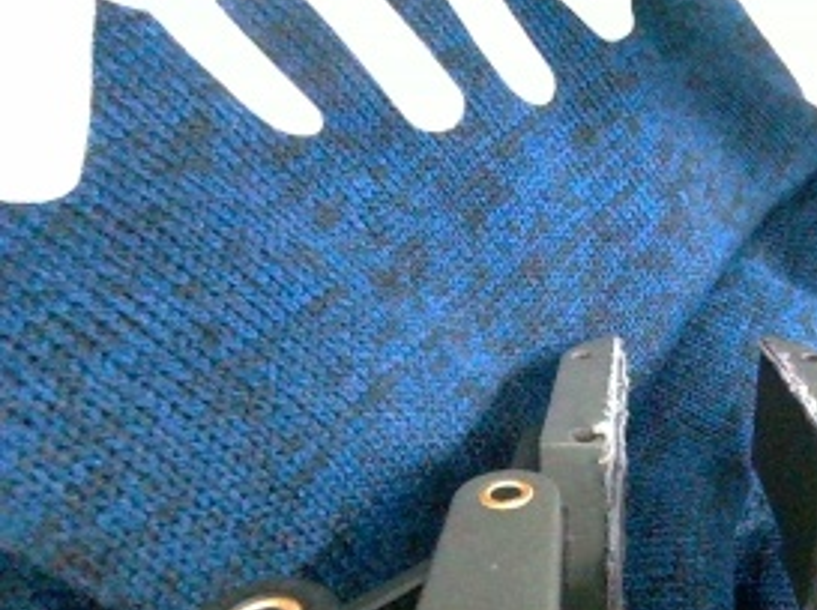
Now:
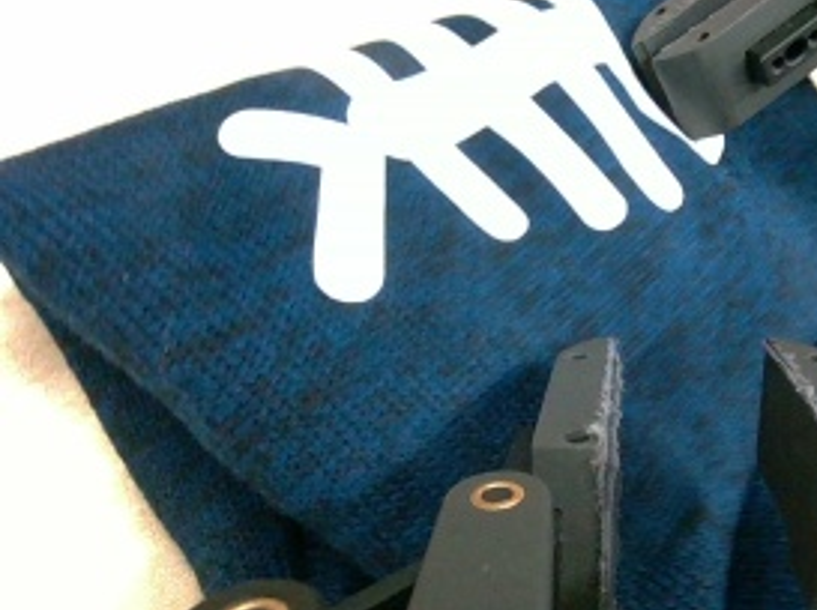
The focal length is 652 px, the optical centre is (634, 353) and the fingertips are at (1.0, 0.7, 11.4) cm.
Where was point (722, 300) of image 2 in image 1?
[592, 231]
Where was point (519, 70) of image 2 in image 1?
out of view
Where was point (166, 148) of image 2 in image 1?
out of view
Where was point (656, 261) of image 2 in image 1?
[508, 176]
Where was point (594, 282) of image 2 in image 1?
[421, 200]
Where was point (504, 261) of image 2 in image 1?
[287, 164]
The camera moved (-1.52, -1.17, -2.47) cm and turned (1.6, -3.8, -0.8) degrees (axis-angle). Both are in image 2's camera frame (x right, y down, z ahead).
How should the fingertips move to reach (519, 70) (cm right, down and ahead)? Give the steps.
Match in image 1: out of view, so can't triangulate
Depth by eye ≈ 13.8 cm
Right of the camera = (x - centre x) × depth / focal length = (519 - 634) × 13.8 / 652 = -2.4 cm
Down from the camera = (y - centre y) × depth / focal length = (70 - 353) × 13.8 / 652 = -6.0 cm
Offset = (right, down, depth) - fingertips = (-2.4, -6.0, 13.8) - (1.0, 0.7, 11.4) = (-3.4, -6.7, 2.4) cm
Between the fingers? no
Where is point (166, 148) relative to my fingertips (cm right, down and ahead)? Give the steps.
Match in image 1: out of view, so can't triangulate
Depth by eye ≈ 7.9 cm
Right of the camera = (x - centre x) × depth / focal length = (166 - 634) × 7.9 / 652 = -5.7 cm
Down from the camera = (y - centre y) × depth / focal length = (148 - 353) × 7.9 / 652 = -2.5 cm
Offset = (right, down, depth) - fingertips = (-5.7, -2.5, 7.9) - (1.0, 0.7, 11.4) = (-6.7, -3.2, -3.5) cm
Between the fingers? no
